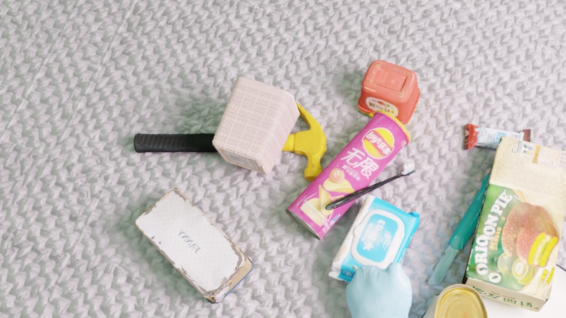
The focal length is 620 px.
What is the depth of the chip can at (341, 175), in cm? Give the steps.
Opposite edges: (397, 120), (302, 225)
Actual span parallel to the image plane ≈ 21.4 cm
Span in the image = √((397 − 302)² + (225 − 120)²) = 142 px
Distance from the camera = focal length × actual span / span in the image = 620 × 21.4 / 142 = 93.4 cm
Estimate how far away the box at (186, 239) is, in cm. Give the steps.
Opposite edges: (153, 204), (236, 286)
Actual span parallel to the image plane ≈ 17.1 cm
Span in the image = √((236 − 153)² + (286 − 204)²) = 117 px
Distance from the camera = focal length × actual span / span in the image = 620 × 17.1 / 117 = 90.6 cm
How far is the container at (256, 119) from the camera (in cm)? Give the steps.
Opposite edges: (272, 85), (240, 166)
Actual span parallel to the image plane ≈ 13.0 cm
Span in the image = √((272 − 240)² + (166 − 85)²) = 87 px
Distance from the camera = focal length × actual span / span in the image = 620 × 13.0 / 87 = 92.6 cm
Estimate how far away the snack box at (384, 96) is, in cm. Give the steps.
Opposite edges: (361, 83), (418, 99)
Actual span parallel to the image plane ≈ 9.4 cm
Span in the image = √((418 − 361)² + (99 − 83)²) = 59 px
Distance from the camera = focal length × actual span / span in the image = 620 × 9.4 / 59 = 98.8 cm
